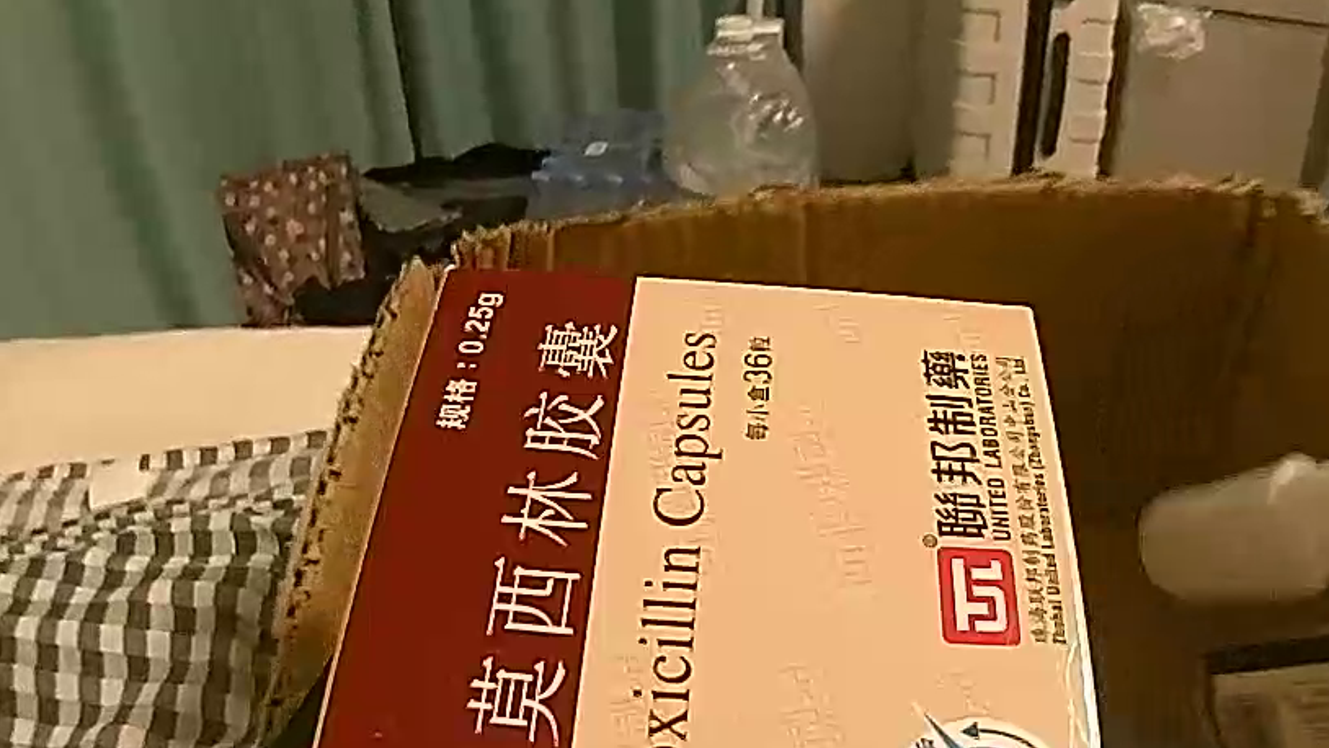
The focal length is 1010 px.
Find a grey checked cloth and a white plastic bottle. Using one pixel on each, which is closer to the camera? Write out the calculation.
Grey checked cloth: pixel (20, 675), depth ≈ 29.8 cm
White plastic bottle: pixel (745, 115), depth ≈ 145.4 cm
Compare the depths: 29.8 < 145.4
Answer: grey checked cloth
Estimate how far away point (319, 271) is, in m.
1.551
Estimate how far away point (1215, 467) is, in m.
0.328
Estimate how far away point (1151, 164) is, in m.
1.575
